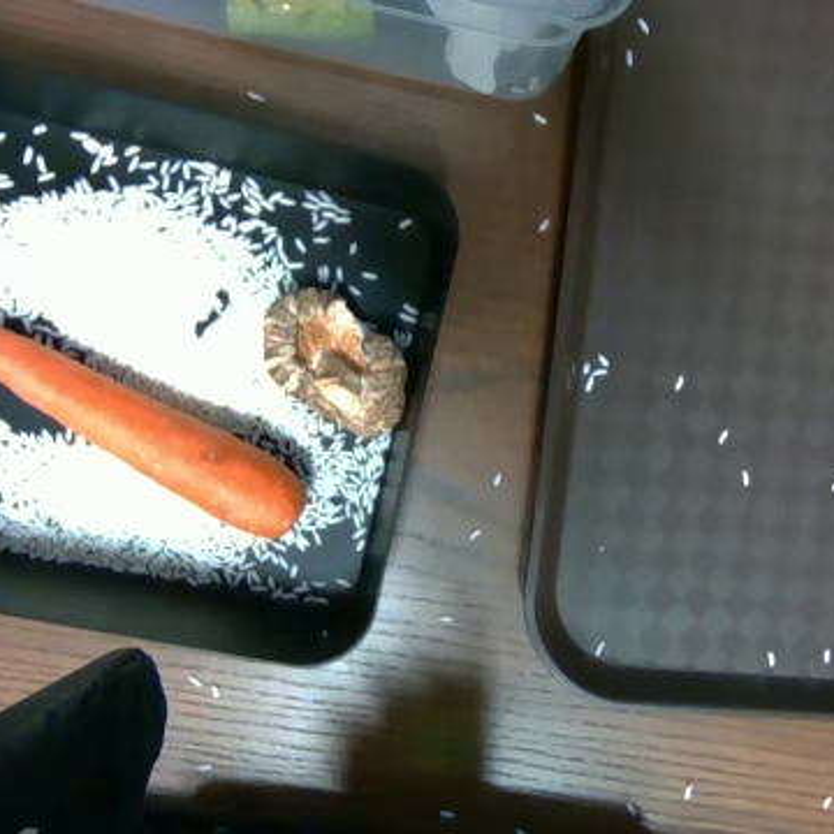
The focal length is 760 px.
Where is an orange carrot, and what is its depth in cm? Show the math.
Position in the image: (193, 455)
Opposite edges: (115, 456), (147, 396)
Apparent span = √((147 − 115)² + (456 − 396)²) = 68 px
True span ≈ 2.5 cm
Distance = focal length × true span ÷ apparent span = 760 × 2.5 ÷ 68 = 27.9 cm
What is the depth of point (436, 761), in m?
0.319
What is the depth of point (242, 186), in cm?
29.5
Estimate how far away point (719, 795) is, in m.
0.335
